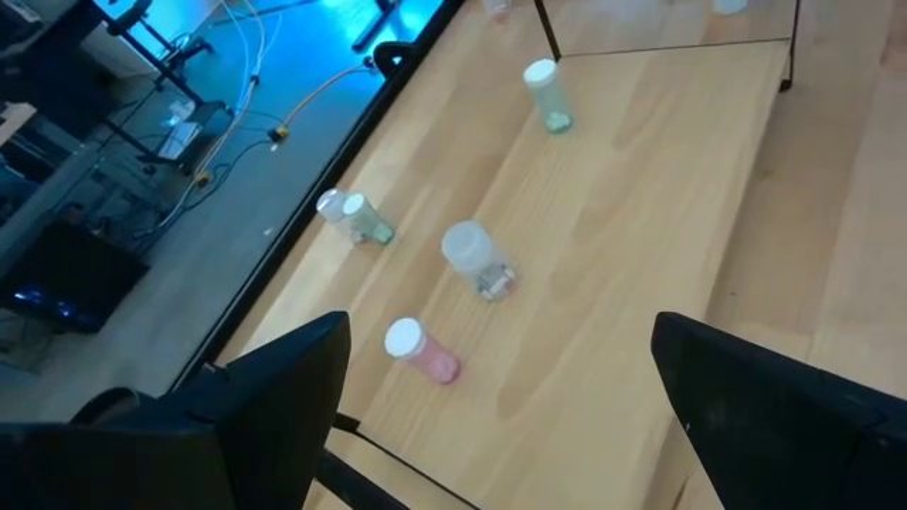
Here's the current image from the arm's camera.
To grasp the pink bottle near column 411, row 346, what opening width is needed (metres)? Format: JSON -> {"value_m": 0.022}
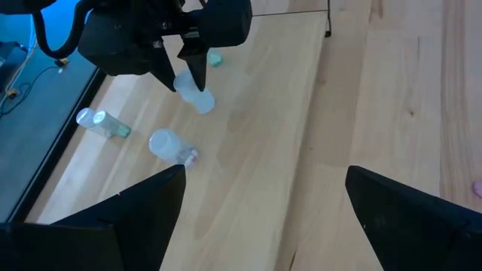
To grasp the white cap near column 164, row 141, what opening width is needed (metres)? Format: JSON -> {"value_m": 0.037}
